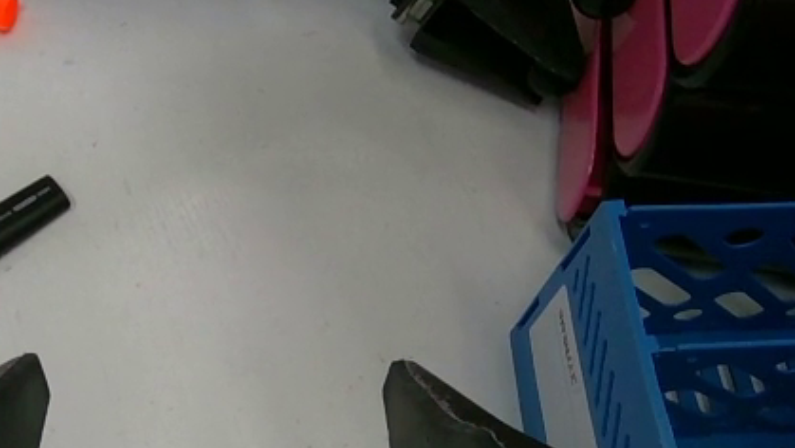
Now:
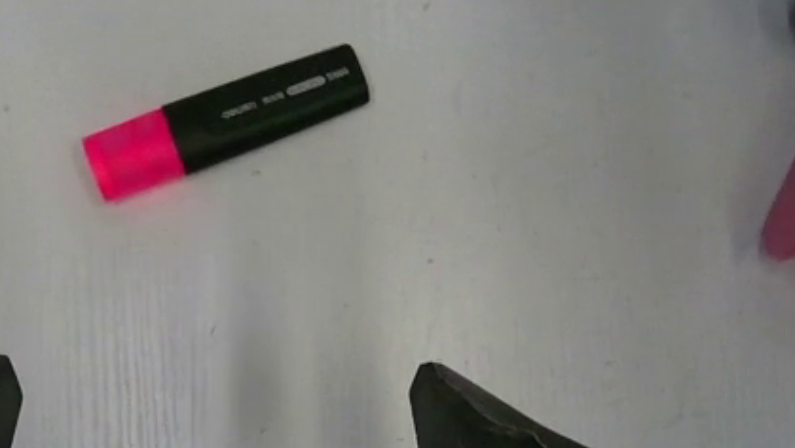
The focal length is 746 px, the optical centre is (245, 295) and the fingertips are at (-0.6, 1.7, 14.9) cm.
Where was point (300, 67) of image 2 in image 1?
[19, 195]
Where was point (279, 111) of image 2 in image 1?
[11, 222]
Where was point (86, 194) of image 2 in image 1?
out of view
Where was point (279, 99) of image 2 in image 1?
[9, 215]
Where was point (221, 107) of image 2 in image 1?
out of view
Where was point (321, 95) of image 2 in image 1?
[37, 206]
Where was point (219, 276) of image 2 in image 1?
out of view
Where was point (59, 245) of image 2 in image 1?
out of view
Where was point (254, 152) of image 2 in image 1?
[3, 256]
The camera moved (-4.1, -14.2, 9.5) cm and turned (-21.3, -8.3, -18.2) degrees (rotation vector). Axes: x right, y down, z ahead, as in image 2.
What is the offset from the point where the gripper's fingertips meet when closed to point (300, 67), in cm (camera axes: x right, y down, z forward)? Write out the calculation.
In image 1: (19, 195)
Lens distortion: small
Without the rotation = (19, 195) rotated by (21.3, 8.3, 18.2) degrees = (202, -164)
Shift in y = -164 - 67 = -231 px
Pixels from centre = -164 - 295 = -459 px
Depth = (focal length * move down - pixels from centre * move ahead) / shift = (746 * (-14.2) - (-459) * 9.5) / (-231) = (-10593.2 - (-4360.5)) / (-231) = -6232.7 / (-231) = 27.0 cm
Right of the camera = (x - centre x) * depth / focal length = (300 - 245) * 27.0 / 746 = 2.0 cm
Down from the camera = (y - centre y) * depth / focal length = (67 - 295) * 27.0 / 746 = -8.3 cm
Offset = (right, down, depth) - fingertips = (2.0, -8.3, 27.0) - (-0.6, 1.7, 14.9) = (2.6, -10.0, 12.1) cm
Would the fingertips close on that exact spot? no
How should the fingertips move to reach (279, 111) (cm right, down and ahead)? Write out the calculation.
In image 1: (11, 222)
Lens distortion: small
Without the rotation = (11, 222) rotated by (21.3, 8.3, 18.2) degrees = (187, -134)
Shift in y = -134 - 111 = -245 px
Pixels from centre = -134 - 295 = -429 px
Depth = (focal length * move down - pixels from centre * move ahead) / shift = (746 * (-14.2) - (-429) * 9.5) / (-245) = (-10593.2 - (-4075.5)) / (-245) = -6517.7 / (-245) = 26.6 cm
Right of the camera = (x - centre x) * depth / focal length = (279 - 245) * 26.6 / 746 = 1.2 cm
Down from the camera = (y - centre y) * depth / focal length = (111 - 295) * 26.6 / 746 = -6.6 cm
Offset = (right, down, depth) - fingertips = (1.2, -6.6, 26.6) - (-0.6, 1.7, 14.9) = (1.8, -8.3, 11.7) cm
Would the fingertips close on that exact spot? no
